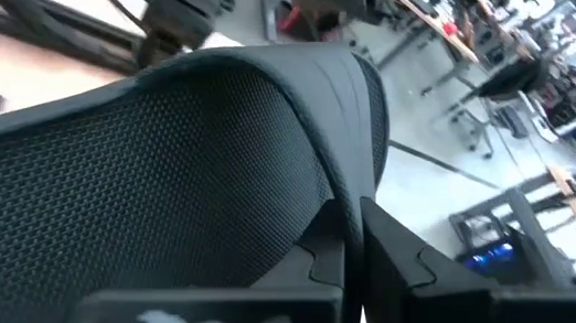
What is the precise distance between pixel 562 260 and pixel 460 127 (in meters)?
2.088

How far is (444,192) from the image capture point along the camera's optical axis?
283.4 cm

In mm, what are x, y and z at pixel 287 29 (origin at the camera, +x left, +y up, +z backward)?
(1, 938, -2499)

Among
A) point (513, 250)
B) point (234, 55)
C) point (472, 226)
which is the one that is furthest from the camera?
point (472, 226)

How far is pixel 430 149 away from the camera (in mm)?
3102

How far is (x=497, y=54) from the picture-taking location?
3526 mm

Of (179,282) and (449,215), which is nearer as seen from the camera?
(179,282)

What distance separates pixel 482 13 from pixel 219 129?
156.30 inches

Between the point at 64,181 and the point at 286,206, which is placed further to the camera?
the point at 286,206

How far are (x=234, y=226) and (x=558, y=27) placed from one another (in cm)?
477.2

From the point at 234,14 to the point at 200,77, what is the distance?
241.5 centimetres

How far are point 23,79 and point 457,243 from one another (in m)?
2.720

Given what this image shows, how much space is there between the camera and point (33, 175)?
9.4 centimetres

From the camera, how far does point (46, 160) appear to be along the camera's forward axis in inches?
3.74

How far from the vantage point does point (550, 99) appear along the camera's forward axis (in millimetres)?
3793

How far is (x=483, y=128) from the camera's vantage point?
3834 mm

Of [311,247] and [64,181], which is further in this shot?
[64,181]

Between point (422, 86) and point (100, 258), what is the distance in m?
4.100

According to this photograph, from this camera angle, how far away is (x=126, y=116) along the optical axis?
10.0 cm

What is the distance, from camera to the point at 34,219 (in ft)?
0.320

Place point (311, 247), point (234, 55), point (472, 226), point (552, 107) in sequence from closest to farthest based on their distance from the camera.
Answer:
point (311, 247), point (234, 55), point (472, 226), point (552, 107)

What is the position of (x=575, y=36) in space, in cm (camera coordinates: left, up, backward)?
(-307.1, 133.4, -351.7)

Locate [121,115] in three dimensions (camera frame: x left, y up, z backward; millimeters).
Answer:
(45, 13, -100)
